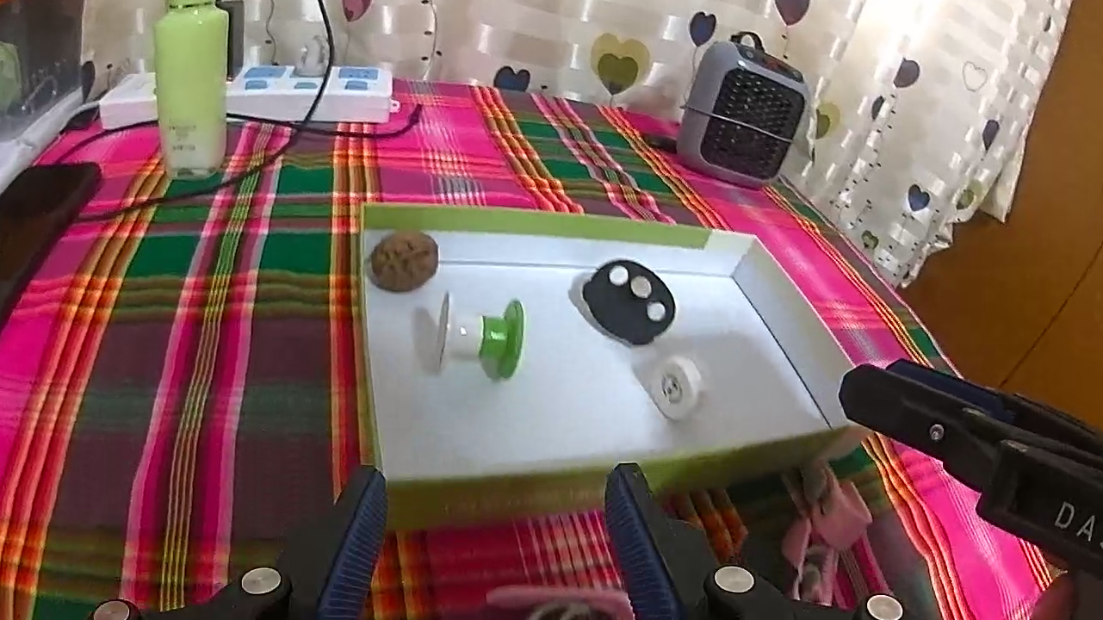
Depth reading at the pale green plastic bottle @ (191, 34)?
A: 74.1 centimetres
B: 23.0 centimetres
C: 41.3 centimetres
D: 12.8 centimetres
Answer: B: 23.0 centimetres
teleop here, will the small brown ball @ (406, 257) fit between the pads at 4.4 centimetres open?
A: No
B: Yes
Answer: B: Yes
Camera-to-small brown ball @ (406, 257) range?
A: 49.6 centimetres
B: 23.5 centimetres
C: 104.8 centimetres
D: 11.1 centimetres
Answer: B: 23.5 centimetres
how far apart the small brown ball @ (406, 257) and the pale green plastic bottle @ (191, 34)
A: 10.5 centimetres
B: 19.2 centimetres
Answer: B: 19.2 centimetres
